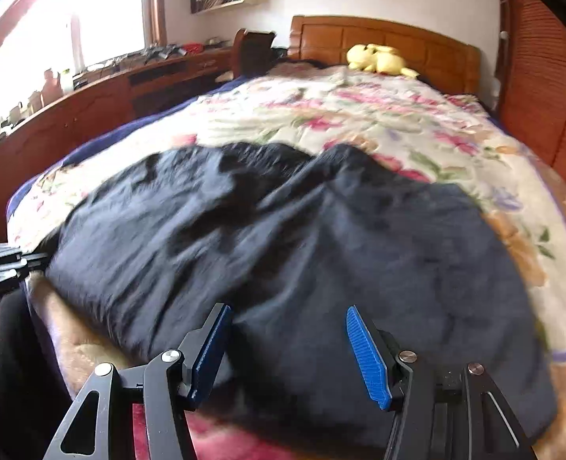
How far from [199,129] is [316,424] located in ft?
2.11

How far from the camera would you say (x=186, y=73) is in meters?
1.33

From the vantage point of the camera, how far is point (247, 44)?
1.08m

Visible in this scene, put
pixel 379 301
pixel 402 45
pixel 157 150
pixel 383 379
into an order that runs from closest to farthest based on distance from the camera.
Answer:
pixel 383 379, pixel 379 301, pixel 157 150, pixel 402 45

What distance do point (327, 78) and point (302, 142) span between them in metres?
0.97

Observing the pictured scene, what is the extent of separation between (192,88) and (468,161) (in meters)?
1.66

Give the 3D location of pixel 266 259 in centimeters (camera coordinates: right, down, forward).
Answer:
(-1.2, 2.3, 19.1)

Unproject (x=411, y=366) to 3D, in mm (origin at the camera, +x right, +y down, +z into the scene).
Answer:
(42, 44, 64)

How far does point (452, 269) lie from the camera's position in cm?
19.0

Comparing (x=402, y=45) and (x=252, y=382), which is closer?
(x=252, y=382)

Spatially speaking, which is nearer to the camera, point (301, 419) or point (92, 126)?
point (301, 419)

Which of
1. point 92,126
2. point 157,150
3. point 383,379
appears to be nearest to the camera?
point 383,379

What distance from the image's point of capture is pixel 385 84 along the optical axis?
1083 mm

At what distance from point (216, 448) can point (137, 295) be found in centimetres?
12.7

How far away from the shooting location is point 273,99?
2.552ft

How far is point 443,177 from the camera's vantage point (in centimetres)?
37.1

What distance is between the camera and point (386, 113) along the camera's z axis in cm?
67.2

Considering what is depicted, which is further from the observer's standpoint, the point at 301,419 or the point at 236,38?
the point at 236,38

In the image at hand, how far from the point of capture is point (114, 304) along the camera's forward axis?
155 mm

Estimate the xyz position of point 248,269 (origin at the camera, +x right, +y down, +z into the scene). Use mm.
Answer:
(-26, 29, 181)

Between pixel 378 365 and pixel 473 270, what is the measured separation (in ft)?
0.64

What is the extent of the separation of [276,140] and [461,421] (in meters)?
0.50

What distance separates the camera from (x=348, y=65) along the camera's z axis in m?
1.27
